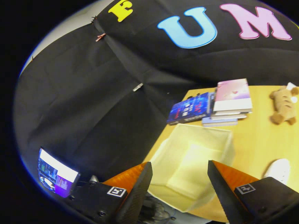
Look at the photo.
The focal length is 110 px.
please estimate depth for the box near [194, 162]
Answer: 394 mm
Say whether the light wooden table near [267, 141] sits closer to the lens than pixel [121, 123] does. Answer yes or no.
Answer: Yes
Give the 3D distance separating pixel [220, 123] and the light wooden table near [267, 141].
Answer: 233 mm
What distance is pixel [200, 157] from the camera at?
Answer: 393 mm
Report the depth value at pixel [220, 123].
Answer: 426 mm
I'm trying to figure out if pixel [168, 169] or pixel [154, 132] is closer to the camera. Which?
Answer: Pixel [168, 169]
